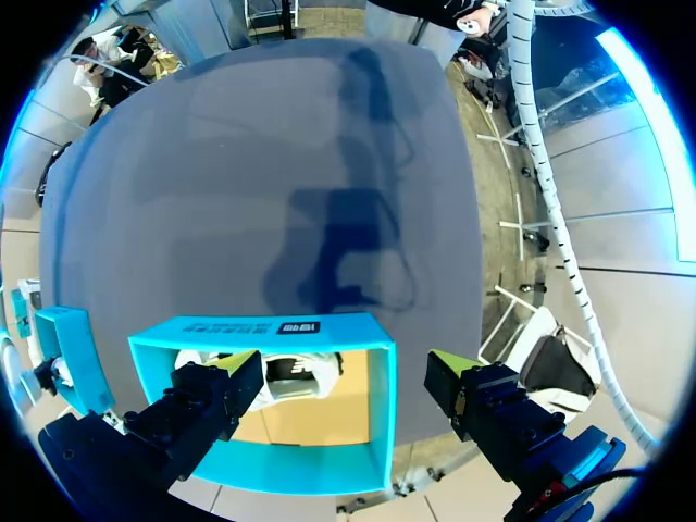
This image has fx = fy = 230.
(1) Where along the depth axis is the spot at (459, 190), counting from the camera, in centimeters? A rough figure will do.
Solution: 39 centimeters
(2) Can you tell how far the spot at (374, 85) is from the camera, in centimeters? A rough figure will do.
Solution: 37 centimeters
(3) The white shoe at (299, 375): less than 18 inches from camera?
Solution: Yep
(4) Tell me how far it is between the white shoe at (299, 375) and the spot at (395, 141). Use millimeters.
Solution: 432 millimeters
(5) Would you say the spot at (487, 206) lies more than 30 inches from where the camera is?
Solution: Yep
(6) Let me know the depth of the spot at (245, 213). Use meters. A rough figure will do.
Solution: 0.35 meters
